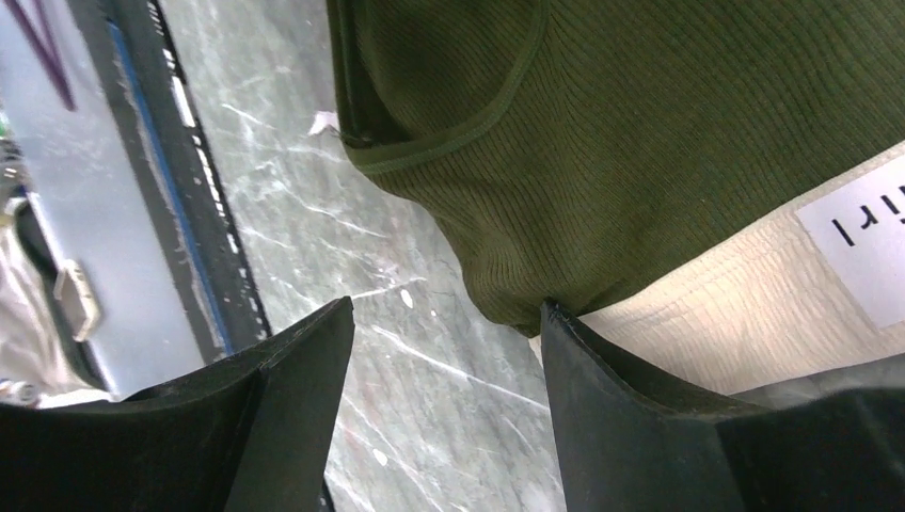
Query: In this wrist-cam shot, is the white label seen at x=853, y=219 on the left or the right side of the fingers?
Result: Right
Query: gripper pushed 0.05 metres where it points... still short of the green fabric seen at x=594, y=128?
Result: No
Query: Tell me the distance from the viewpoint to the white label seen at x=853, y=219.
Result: 0.103 metres
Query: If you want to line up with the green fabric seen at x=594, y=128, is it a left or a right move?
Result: Right
